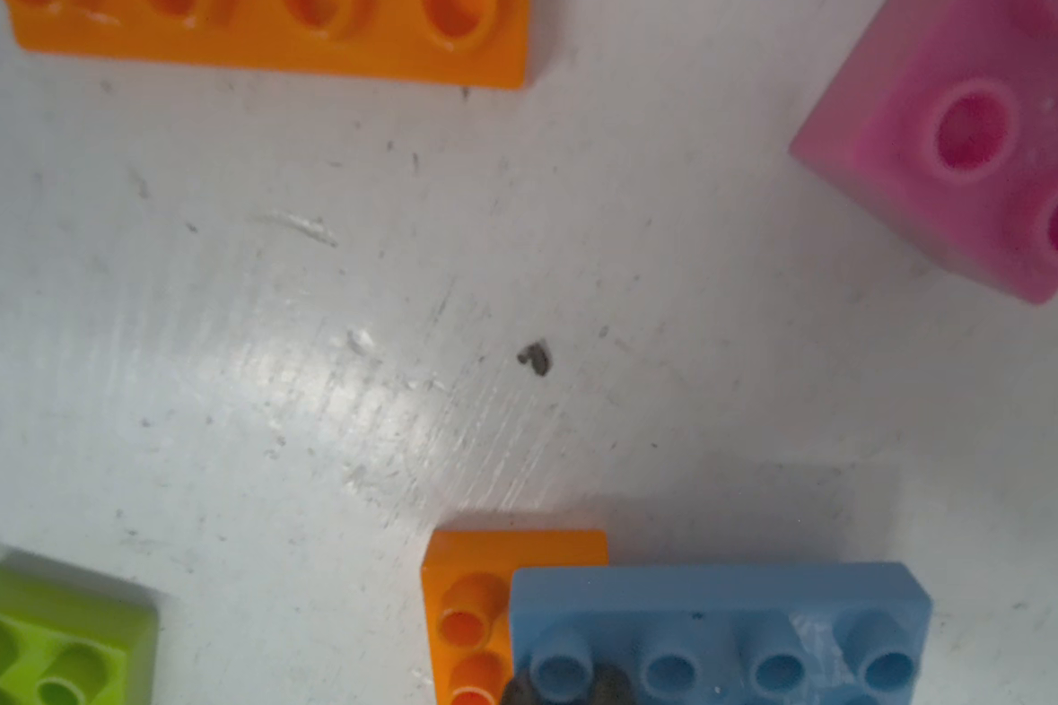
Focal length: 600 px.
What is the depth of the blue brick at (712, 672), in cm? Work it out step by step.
True size ≈ 5.9 cm
Edge pixels: (531, 674), (917, 670)
Apparent size = √((917 − 531)² + (674 − 670)²) = 386 px
Depth = focal length × true size ÷ apparent size = 600 × 5.9 ÷ 386 = 9.2 cm
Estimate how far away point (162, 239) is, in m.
0.08
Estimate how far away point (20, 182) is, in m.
0.08
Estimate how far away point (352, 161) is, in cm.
8.0
